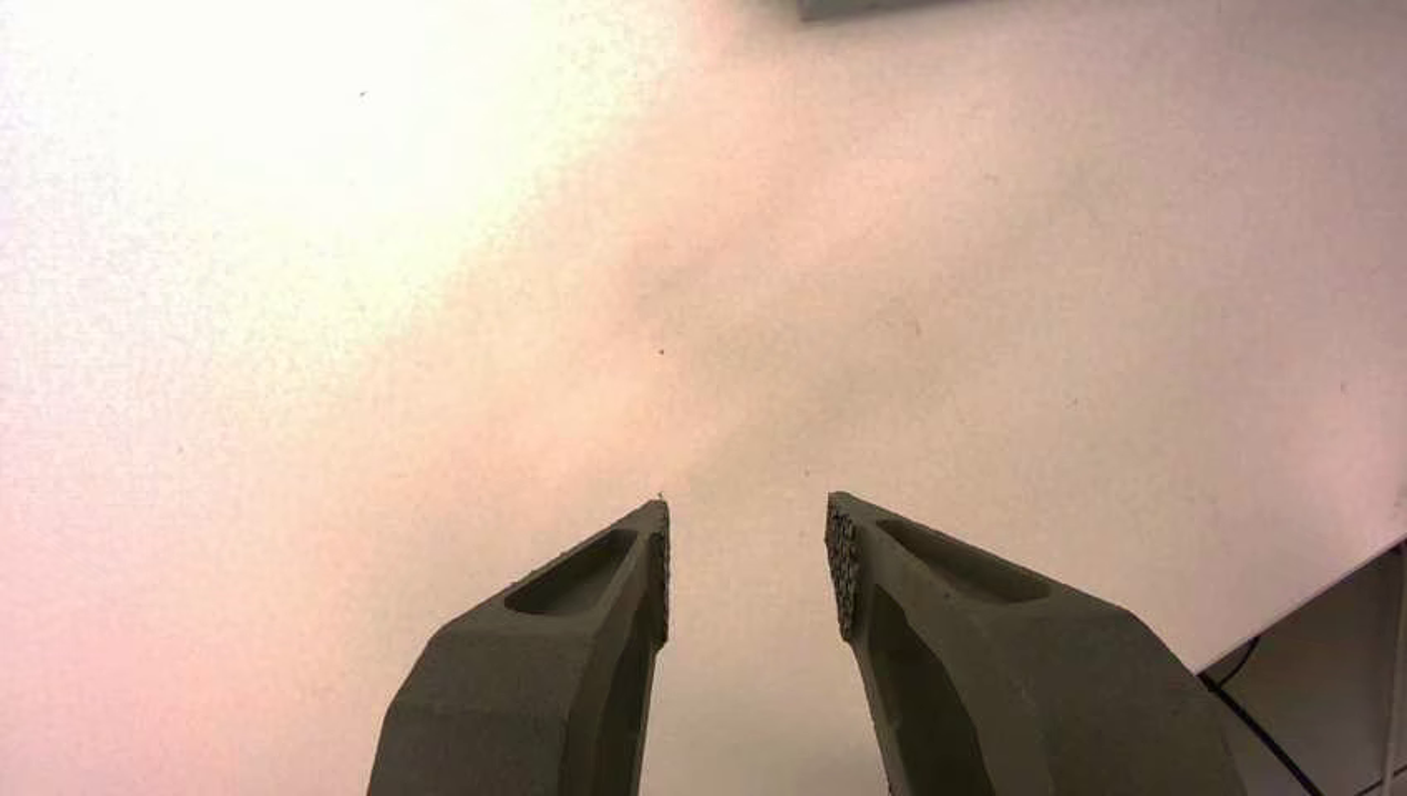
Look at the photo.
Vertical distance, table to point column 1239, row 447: 0.0 centimeters.
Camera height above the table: 30.1 centimeters.
